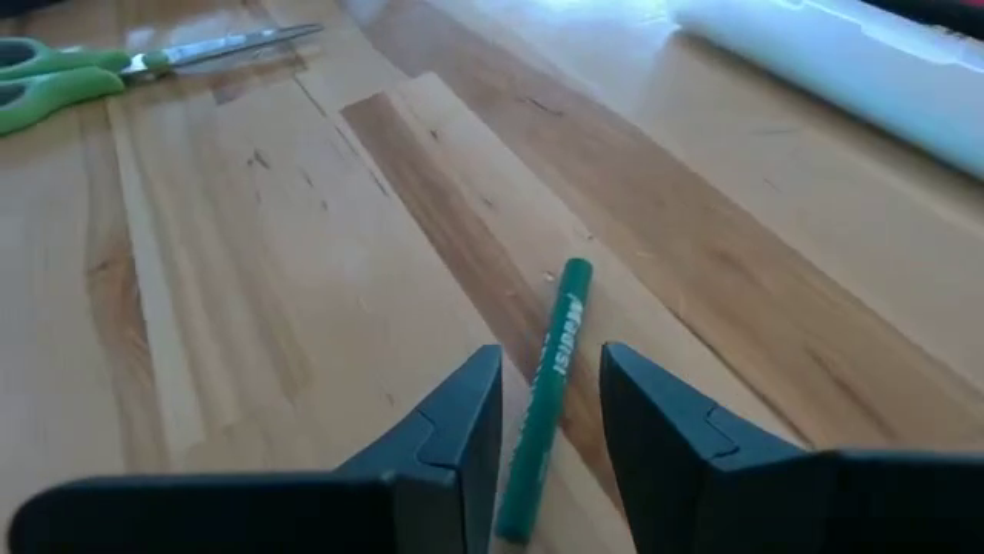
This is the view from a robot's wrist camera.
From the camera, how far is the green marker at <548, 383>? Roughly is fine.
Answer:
124 millimetres
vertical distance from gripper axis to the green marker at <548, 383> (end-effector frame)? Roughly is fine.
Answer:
down: 11 millimetres
